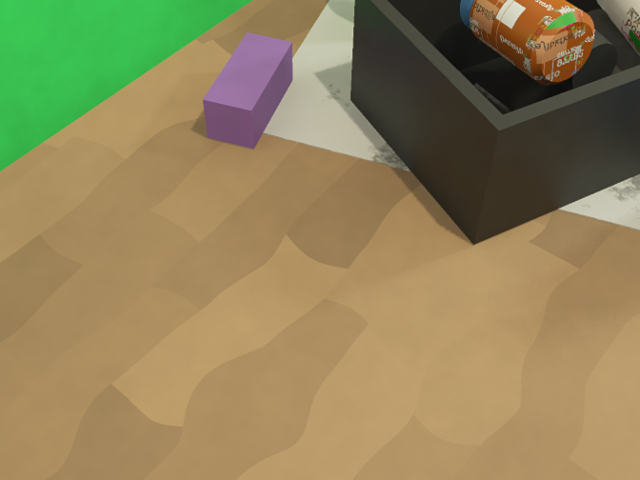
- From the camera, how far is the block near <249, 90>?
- 716 millimeters
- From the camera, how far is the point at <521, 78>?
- 796 millimeters
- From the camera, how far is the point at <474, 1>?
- 674 millimeters
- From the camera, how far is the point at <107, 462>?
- 539 millimeters
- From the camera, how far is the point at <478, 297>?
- 627 millimeters
